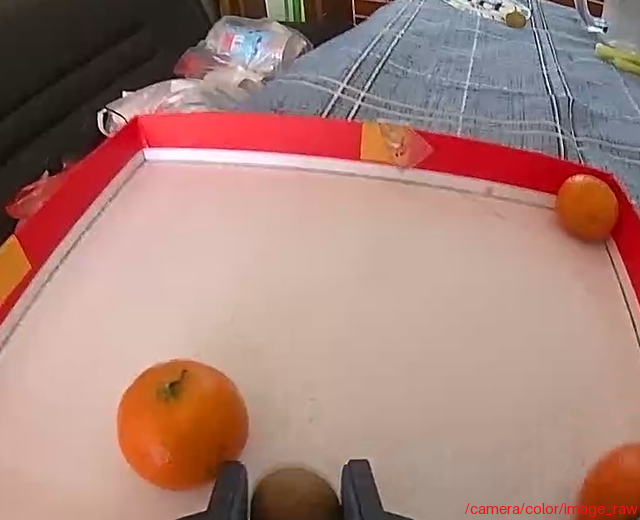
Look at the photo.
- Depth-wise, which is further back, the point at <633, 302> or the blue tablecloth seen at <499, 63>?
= blue tablecloth seen at <499, 63>
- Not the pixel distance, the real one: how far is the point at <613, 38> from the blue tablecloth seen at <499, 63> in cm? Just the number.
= 18.5
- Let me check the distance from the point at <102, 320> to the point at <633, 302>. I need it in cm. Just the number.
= 21.9
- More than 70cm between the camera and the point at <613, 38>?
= No
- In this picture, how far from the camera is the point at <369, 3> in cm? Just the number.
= 119.8
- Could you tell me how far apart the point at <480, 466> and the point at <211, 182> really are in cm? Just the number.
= 18.4
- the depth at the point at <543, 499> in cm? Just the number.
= 12.5
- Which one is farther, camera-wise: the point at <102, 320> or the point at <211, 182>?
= point at <211, 182>
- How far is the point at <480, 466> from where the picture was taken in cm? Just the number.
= 13.4
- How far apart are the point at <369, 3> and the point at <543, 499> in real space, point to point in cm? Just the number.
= 130.7
